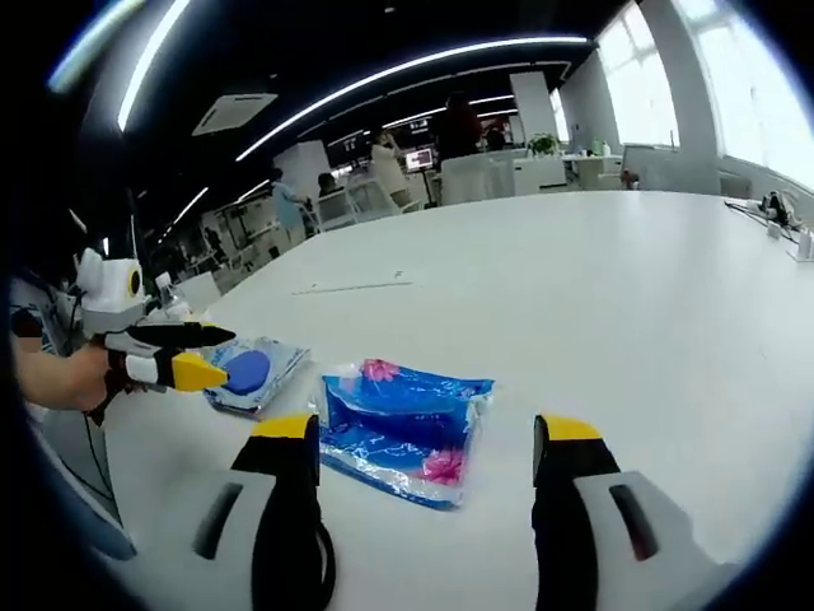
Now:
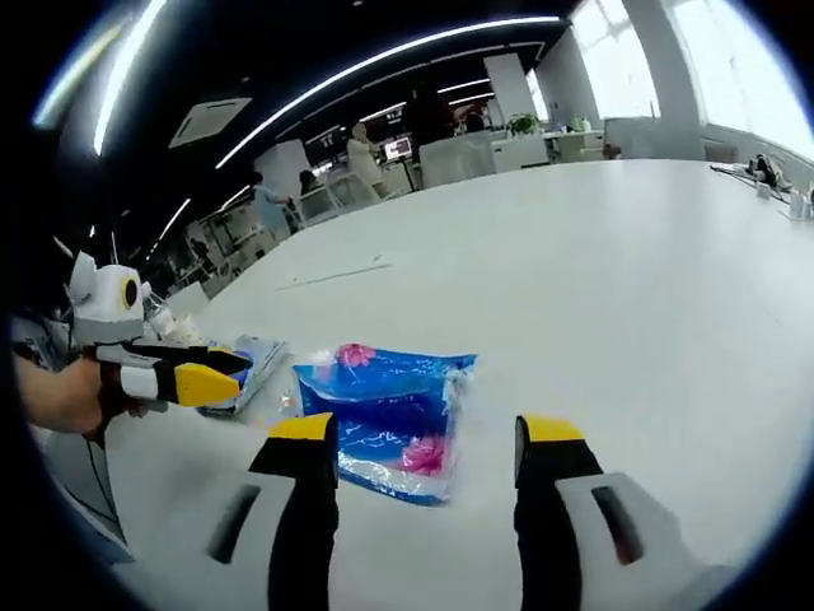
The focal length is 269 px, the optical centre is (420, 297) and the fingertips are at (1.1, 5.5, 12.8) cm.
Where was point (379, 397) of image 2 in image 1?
[406, 413]
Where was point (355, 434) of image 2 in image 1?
[379, 444]
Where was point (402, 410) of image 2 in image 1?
[426, 426]
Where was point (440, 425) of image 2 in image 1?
[459, 441]
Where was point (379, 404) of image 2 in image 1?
[406, 419]
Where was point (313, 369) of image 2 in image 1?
[339, 380]
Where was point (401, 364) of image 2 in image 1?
[423, 383]
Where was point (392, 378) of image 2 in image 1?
[415, 396]
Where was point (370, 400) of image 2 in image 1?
[398, 415]
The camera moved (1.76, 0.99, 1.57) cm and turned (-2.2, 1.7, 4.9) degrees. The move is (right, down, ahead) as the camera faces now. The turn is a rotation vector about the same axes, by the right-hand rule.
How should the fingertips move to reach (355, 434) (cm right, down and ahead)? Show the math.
Match in image 1: (379, 444)
Lens distortion: too large to triangulate
Estimated depth ~ 15.9 cm
Right of the camera ~ -4.3 cm
Down from the camera ~ 9.2 cm
Offset = (right, down, depth) - fingertips = (-4.3, 9.2, 15.9) - (1.1, 5.5, 12.8) = (-5.4, 3.7, 3.1) cm
If I closed now, would that point be between the fingertips? no
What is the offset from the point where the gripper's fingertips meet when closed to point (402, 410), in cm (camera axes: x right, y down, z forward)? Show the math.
Match in image 1: (426, 426)
Lens distortion: too large to triangulate
Estimated depth ~ 14.8 cm
Right of the camera ~ -1.1 cm
Down from the camera ~ 6.7 cm
Offset = (right, down, depth) - fingertips = (-1.1, 6.7, 14.8) - (1.1, 5.5, 12.8) = (-2.2, 1.2, 2.0) cm
If I closed now, would that point be between the fingertips? no
